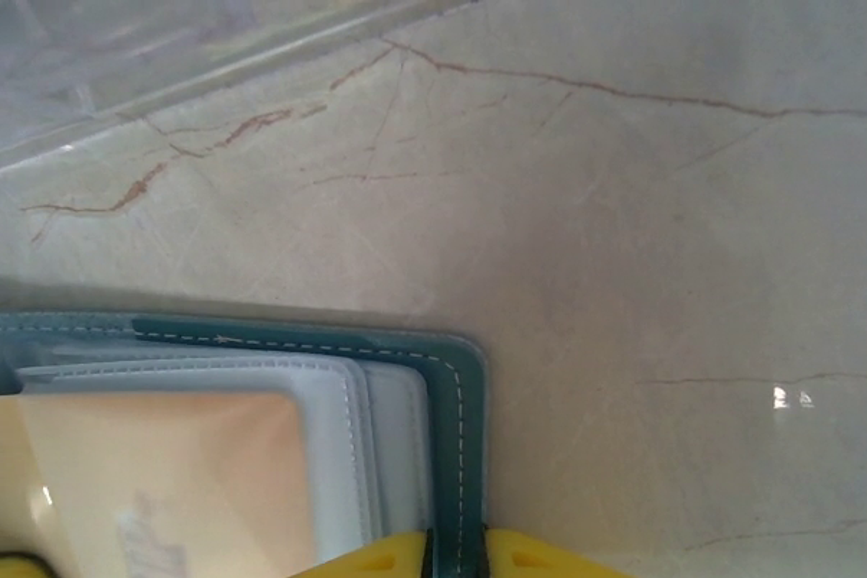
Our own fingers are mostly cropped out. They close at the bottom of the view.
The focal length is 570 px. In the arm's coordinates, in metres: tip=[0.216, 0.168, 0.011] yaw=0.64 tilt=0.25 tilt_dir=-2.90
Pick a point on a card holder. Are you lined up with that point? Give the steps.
Card holder: at (453, 417)
Going straight down, the gripper lands at: (457, 549)
Gap right in the image ≈ 0.000 m
Gap up in the image ≈ 0.025 m
Image right, in the arm's axes = (cos(yaw), sin(yaw)) = (cos(0.64), sin(0.64)) = (0.802, 0.597)
Image up, in the arm's axes = (-sin(yaw), cos(yaw)) = (-0.597, 0.802)
Move = gap right × image right + gap up × image up = 0.000 × (0.802, 0.597) + 0.025 × (-0.597, 0.802) = (-0.015, 0.020) m
New position = tip + move = (0.216, 0.168) + (-0.015, 0.020) = (0.201, 0.188) m
Length of the move = √((-0.015)² + 0.020²) = 0.025 m
Lined up (within 0.02 m)? 0.025 ≥ 0.02, so no
